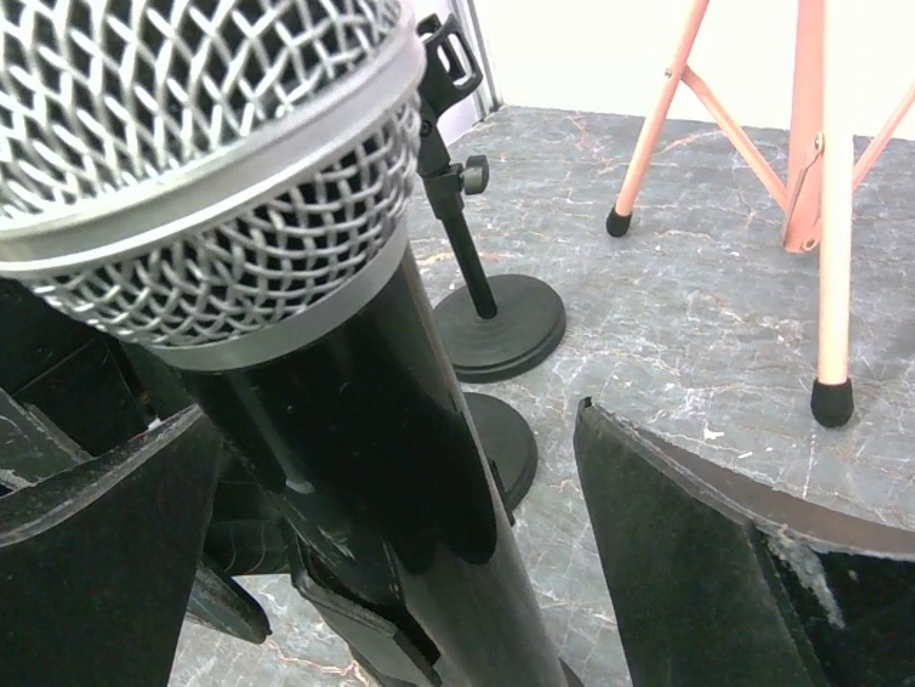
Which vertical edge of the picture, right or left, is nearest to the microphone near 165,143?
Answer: Left.
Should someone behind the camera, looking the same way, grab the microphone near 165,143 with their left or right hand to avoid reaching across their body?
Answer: Left.
